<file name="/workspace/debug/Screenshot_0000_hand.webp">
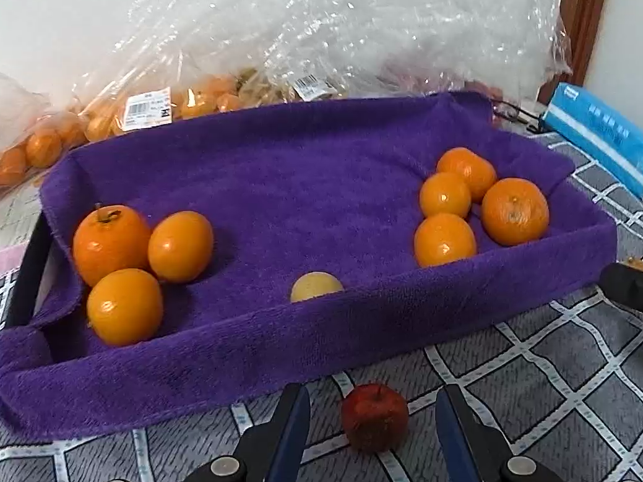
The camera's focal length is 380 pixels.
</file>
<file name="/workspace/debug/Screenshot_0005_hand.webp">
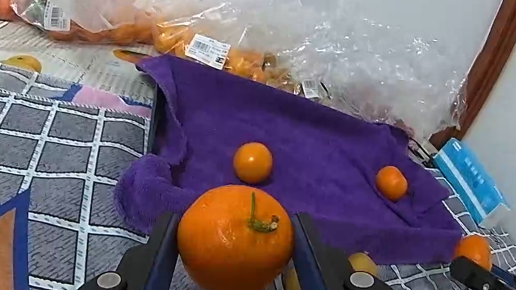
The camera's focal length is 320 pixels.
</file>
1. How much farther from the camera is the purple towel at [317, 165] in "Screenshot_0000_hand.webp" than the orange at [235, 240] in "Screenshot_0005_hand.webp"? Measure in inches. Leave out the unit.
6.5
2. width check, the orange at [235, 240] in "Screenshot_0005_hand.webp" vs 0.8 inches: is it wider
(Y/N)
Y
